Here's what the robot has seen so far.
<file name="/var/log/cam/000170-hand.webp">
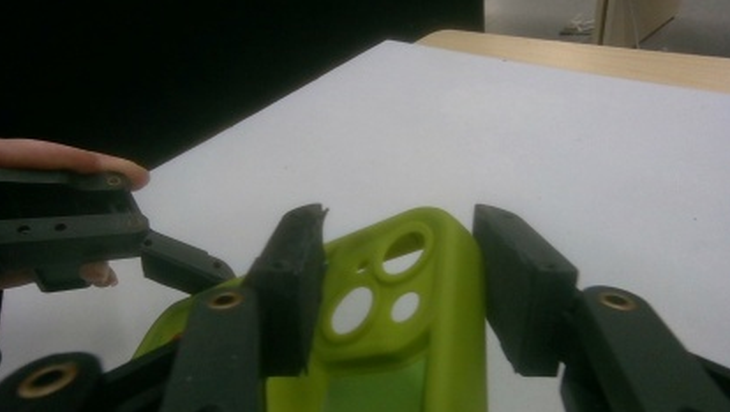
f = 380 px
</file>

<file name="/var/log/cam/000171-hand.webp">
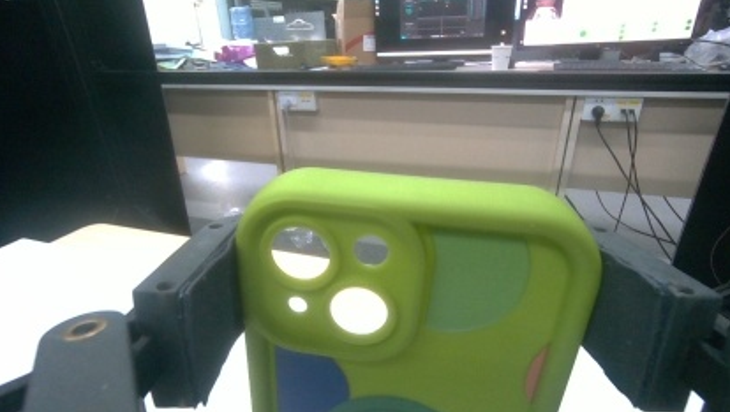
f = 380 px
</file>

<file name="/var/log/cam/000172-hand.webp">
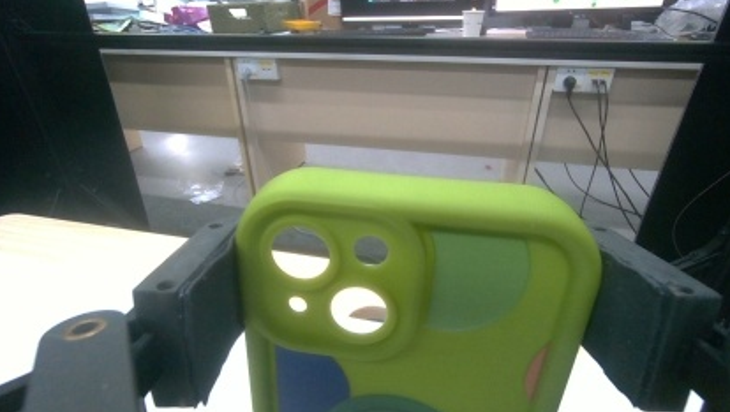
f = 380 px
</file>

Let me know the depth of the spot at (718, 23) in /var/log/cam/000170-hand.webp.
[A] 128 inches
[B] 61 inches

[B] 61 inches

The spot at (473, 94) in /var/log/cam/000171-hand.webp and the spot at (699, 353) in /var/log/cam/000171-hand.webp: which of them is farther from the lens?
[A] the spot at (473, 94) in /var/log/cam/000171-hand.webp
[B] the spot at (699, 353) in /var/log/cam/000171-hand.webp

[A] the spot at (473, 94) in /var/log/cam/000171-hand.webp

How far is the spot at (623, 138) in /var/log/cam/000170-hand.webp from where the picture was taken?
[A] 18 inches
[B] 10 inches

[B] 10 inches

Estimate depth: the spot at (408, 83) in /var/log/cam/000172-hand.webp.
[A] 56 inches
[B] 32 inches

[A] 56 inches

